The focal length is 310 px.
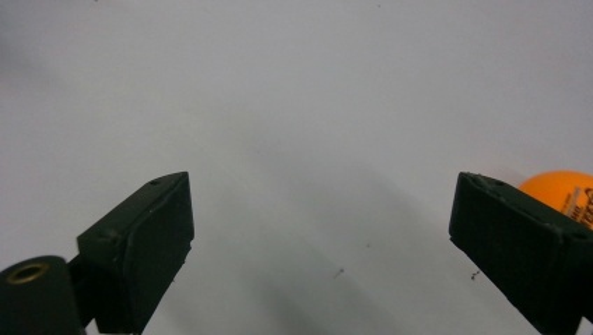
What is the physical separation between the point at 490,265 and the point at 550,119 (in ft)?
0.563

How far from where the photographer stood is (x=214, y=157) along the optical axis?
16.5 centimetres

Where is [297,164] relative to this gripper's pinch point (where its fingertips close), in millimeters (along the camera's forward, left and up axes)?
(54, 8, 8)

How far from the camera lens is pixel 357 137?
178 mm

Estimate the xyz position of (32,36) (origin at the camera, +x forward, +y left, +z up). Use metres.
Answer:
(0.200, 0.174, 0.086)

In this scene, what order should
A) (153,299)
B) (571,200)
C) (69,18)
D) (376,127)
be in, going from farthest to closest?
(69,18) → (376,127) → (571,200) → (153,299)

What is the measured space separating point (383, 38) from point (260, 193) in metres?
0.151

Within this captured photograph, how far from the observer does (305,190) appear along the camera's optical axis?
15.9 centimetres

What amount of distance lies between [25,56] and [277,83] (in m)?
0.160

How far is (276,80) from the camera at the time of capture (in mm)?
195

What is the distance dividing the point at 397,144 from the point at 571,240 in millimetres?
121

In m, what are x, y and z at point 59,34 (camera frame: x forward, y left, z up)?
(0.203, 0.159, 0.090)

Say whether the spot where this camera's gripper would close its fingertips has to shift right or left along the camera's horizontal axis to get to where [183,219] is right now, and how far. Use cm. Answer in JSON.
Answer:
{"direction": "left", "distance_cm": 4.0}

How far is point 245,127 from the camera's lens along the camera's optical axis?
17.6cm

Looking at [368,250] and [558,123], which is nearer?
[368,250]

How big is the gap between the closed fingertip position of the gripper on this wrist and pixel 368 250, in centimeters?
5.5

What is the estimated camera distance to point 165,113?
0.177 metres

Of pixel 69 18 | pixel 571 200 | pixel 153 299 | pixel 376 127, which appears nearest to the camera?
pixel 153 299

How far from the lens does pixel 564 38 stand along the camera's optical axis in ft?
0.777

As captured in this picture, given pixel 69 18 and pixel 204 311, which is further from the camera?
pixel 69 18

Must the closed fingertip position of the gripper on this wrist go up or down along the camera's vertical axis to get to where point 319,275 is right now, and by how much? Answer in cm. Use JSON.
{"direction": "down", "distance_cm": 4.4}

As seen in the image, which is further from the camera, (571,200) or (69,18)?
(69,18)

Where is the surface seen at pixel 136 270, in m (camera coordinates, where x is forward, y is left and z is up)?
(0.063, 0.033, -0.022)

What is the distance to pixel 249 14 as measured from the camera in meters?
0.226

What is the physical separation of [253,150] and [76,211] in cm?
9.1

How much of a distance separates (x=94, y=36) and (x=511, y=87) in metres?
0.286

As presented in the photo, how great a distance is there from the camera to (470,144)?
18.1cm
